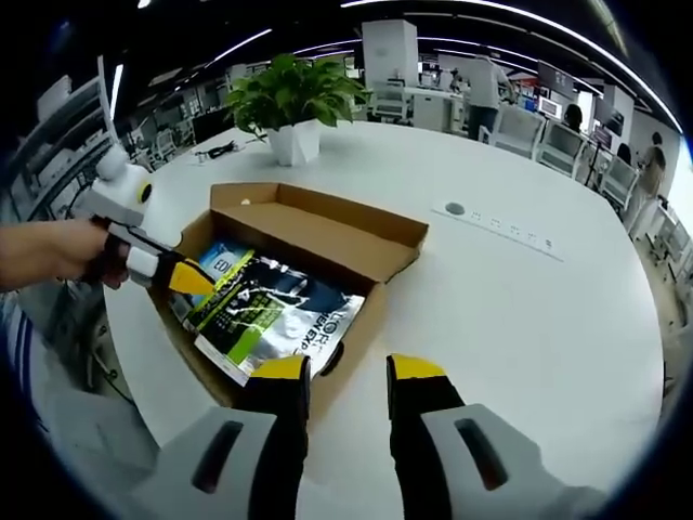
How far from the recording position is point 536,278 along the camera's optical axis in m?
0.268

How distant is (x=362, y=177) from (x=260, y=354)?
45.1cm

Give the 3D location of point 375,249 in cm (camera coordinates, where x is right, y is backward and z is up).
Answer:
(3.4, -27.9, 0.8)

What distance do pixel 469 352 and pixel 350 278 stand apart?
162 millimetres

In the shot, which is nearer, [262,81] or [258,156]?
[262,81]

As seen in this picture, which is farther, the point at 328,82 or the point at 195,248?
the point at 328,82

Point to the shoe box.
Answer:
[324,233]

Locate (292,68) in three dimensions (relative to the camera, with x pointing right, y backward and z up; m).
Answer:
(-0.134, -0.406, 0.459)

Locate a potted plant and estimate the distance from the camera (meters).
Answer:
(295, 108), 0.470 meters

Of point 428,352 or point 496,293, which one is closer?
point 428,352

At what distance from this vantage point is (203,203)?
20.68 inches

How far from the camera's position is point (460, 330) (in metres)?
0.237

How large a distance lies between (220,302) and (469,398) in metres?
0.284

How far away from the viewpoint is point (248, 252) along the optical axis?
0.879 ft

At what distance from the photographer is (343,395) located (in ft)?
0.658

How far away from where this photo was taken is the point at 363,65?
4.085 meters

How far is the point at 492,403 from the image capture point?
168mm

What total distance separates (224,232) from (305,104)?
1.247 feet

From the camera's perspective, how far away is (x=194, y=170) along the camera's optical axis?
0.769m
